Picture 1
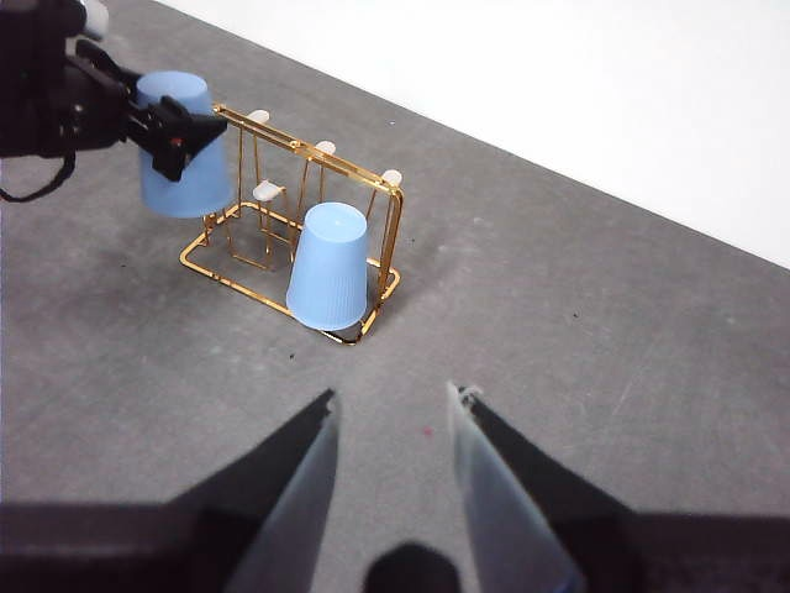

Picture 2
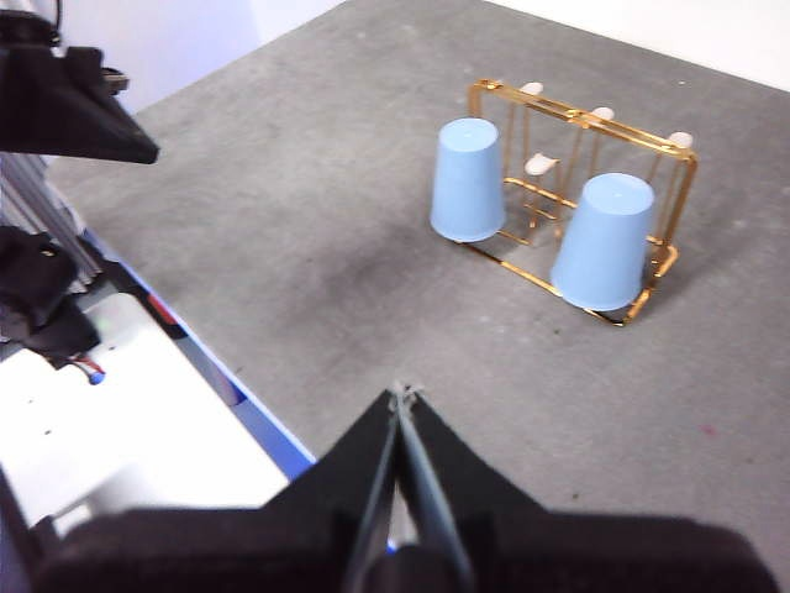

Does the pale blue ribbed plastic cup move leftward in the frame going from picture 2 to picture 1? yes
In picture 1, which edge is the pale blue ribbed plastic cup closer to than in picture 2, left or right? left
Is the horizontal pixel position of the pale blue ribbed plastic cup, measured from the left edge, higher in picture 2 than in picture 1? yes
